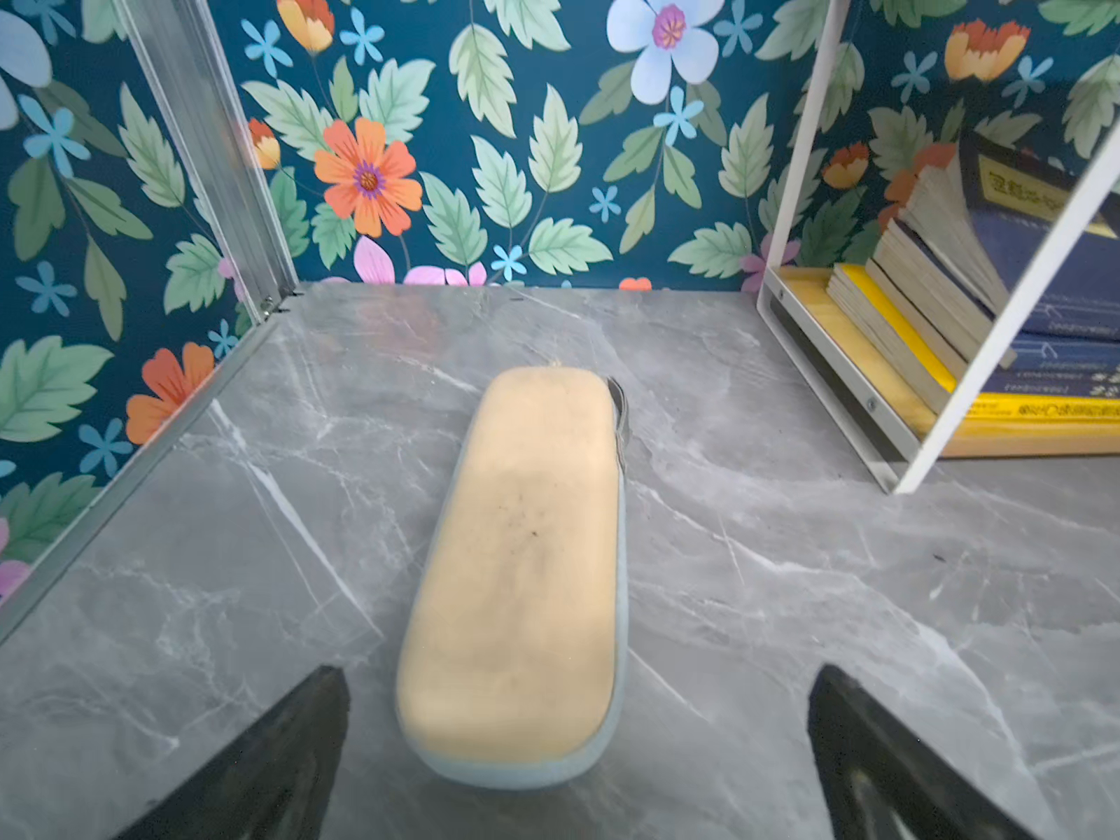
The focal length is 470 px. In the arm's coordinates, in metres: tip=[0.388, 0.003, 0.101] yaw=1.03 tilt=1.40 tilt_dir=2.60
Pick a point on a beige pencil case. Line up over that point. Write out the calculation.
Beige pencil case: pixel (524, 554)
Going straight down, the gripper lands: below the picture
Gap right in the picture ≈ -0.018 m
Gap up in the picture ≈ 0.064 m
Picture right, in the arm's axes = (cos(yaw), sin(yaw)) = (cos(1.03), sin(1.03)) = (0.515, 0.857)
Picture up, in the arm's axes = (-sin(yaw), cos(yaw)) = (-0.857, 0.515)
Move = gap right × picture right + gap up × picture up = -0.018 × (0.515, 0.857) + 0.064 × (-0.857, 0.515) = (-0.064, 0.018) m
Goal = tip + move = (0.388, 0.003) + (-0.064, 0.018) = (0.324, 0.021) m
Distance to move = √((-0.064)² + 0.018²) = 0.066 m
Lined up to begin with (within 0.02 m)? 0.066 ≥ 0.02, so no
